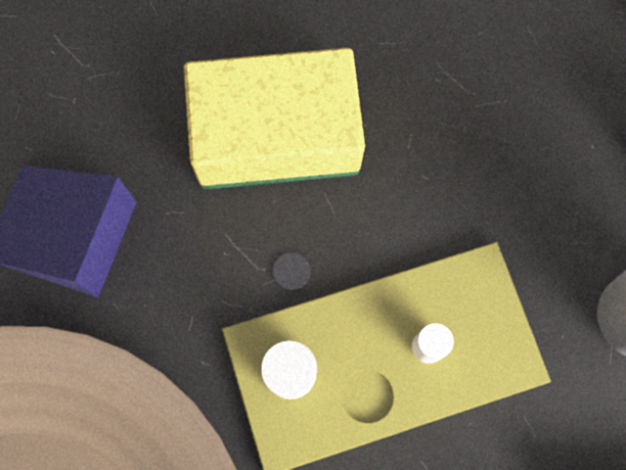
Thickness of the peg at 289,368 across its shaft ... 2.6cm
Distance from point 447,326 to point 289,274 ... 8.6cm
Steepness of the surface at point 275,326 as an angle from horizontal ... 0 deg
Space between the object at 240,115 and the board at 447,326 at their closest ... 6.0cm
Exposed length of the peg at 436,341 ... 2.5cm
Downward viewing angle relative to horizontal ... 76 deg
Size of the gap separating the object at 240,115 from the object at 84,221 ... 3.6cm
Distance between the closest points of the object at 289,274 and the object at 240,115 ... 4.0cm
